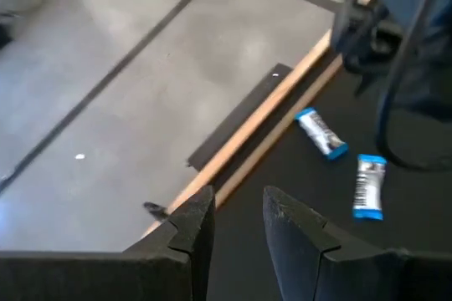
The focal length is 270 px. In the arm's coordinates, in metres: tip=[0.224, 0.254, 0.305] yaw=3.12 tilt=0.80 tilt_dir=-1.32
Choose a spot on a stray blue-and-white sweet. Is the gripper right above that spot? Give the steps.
Stray blue-and-white sweet: pixel (331, 145)
Going straight down, the gripper lands at: (284, 250)
Gap right in the image ≈ 0.084 m
Gap up in the image ≈ 0.145 m
Image right, in the arm's axes = (cos(yaw), sin(yaw)) = (cos(3.12), sin(3.12)) = (-1.000, 0.022)
Image up, in the arm's axes = (-sin(yaw), cos(yaw)) = (-0.022, -1.000)
Move = gap right * image right + gap up * image up = 0.084 * (-1.000, 0.022) + 0.145 * (-0.022, -1.000) = (-0.087, -0.143) m
Goal = tip + move = (0.224, 0.254) + (-0.087, -0.143) = (0.137, 0.111) m
Distance to move = sqrt((-0.087)^2 + (-0.143)^2) = 0.167 m
Lined up (within 0.02 m)? 0.167 >= 0.02, so no
